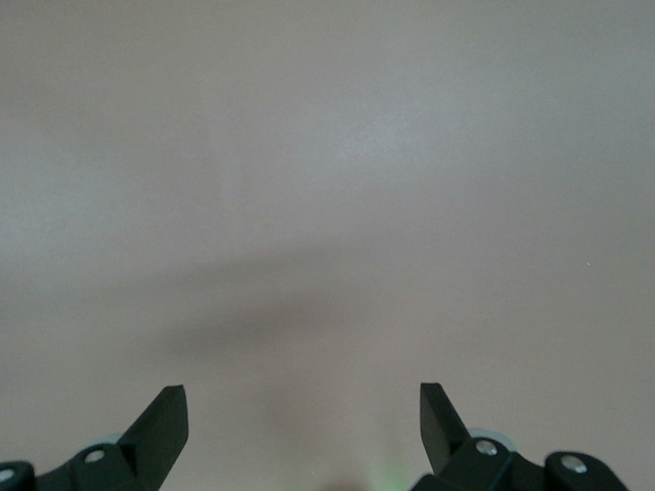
please estimate depth for the point at <143, 330>
(Unit: cm) Roughly is fine. Reply in plain English.
Answer: Approximately 67 cm.
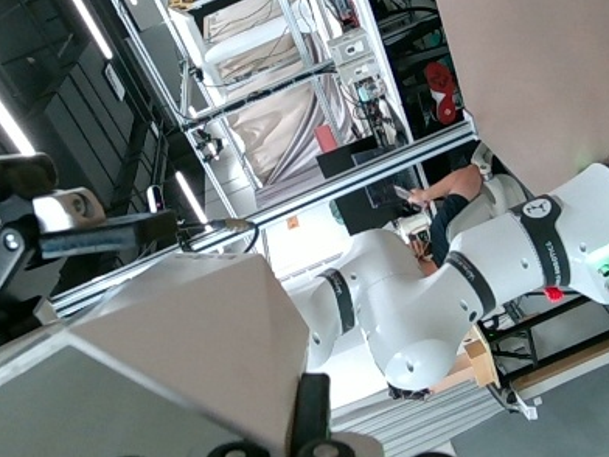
please estimate depth for the point at <177, 277>
(Unit: cm) Roughly is fine. Reply in plain English.
Answer: Approximately 18 cm.
